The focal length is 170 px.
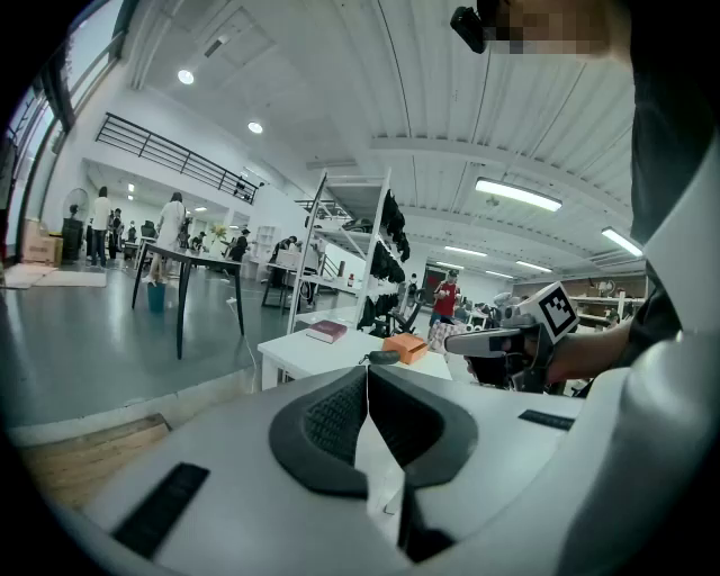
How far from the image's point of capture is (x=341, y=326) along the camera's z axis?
1.00 meters

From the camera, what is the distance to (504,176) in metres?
1.63

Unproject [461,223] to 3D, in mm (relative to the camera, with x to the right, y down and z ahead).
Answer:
(2164, -1322, 3188)

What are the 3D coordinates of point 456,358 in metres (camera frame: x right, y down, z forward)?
(1.797, 1.378, 2.789)

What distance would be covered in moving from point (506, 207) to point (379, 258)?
3.00 m

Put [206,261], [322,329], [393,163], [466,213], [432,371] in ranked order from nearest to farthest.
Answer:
[432,371] → [322,329] → [206,261] → [393,163] → [466,213]

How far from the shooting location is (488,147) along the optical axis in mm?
1333

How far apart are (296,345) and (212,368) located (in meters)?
0.86

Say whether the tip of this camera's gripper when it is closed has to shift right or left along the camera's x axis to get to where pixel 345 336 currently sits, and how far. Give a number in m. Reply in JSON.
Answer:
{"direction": "left", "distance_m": 0.093}

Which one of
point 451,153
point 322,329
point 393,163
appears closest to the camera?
point 322,329

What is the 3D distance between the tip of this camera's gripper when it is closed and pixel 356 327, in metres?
1.12

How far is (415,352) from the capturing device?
2.548 ft

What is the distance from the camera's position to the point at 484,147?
53.22 inches

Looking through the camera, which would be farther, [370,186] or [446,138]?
[446,138]

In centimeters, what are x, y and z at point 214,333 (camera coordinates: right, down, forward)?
(-145.9, 48.6, 135.1)

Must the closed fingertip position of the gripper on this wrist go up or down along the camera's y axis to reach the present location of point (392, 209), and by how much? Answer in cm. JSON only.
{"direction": "up", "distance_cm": 62.2}

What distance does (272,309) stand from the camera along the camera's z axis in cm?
262.1

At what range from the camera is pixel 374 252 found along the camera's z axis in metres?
1.22

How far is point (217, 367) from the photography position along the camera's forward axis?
0.95 meters

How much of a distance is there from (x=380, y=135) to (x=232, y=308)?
3.09m

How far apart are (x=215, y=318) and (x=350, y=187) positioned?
6.832 ft

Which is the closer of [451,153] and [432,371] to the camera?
[432,371]

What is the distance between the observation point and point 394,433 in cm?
7.5

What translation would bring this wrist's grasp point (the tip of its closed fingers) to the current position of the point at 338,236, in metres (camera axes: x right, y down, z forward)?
(-0.216, -0.505, 1.429)

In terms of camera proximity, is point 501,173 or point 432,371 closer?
point 432,371

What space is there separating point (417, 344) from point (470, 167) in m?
2.42

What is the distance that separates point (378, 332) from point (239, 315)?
1.41 metres
